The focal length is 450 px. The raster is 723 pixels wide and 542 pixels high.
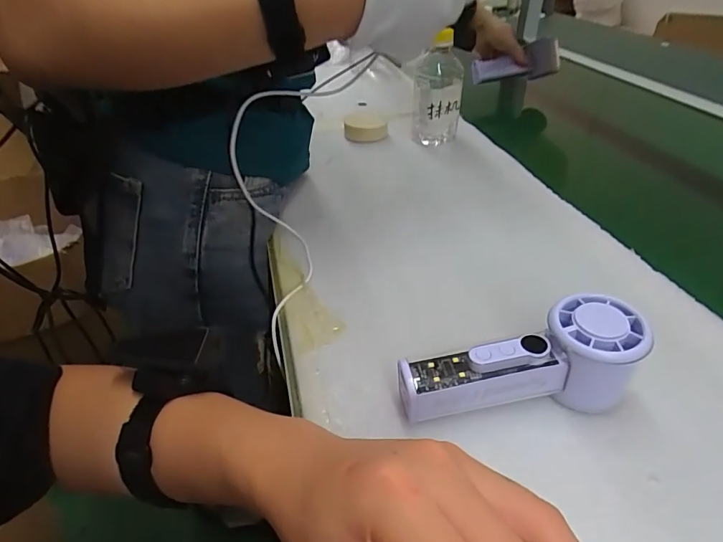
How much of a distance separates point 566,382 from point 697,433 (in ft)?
0.286

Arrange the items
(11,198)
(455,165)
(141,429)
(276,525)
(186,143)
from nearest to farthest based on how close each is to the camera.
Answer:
(276,525), (141,429), (186,143), (455,165), (11,198)

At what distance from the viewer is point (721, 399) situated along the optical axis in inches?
11.91

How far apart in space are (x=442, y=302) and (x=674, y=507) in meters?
0.356

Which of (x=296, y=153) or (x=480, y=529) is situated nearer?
(x=480, y=529)

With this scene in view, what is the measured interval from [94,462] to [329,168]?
1.348ft

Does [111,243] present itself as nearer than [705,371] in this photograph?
No

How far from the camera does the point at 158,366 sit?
28.5 centimetres

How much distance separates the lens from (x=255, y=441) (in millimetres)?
240

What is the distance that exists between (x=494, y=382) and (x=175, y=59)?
306 millimetres

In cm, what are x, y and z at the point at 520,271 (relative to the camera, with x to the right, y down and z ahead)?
(19.5, 0.0, 55.4)

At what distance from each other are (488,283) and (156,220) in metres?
0.390

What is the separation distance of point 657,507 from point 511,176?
1.385ft

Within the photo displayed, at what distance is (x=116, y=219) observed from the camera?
43.0cm

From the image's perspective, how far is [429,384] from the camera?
27.5 centimetres

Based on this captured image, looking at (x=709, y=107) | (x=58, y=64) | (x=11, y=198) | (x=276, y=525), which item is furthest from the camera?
(x=11, y=198)

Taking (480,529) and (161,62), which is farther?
(161,62)

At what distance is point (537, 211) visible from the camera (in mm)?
539

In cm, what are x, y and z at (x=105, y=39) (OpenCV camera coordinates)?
(-17.2, -15.5, 30.3)

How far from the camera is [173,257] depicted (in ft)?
1.440

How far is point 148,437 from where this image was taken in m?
0.276

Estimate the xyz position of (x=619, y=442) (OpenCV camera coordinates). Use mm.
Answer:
(157, 104, 275)

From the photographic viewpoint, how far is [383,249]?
22.92 inches
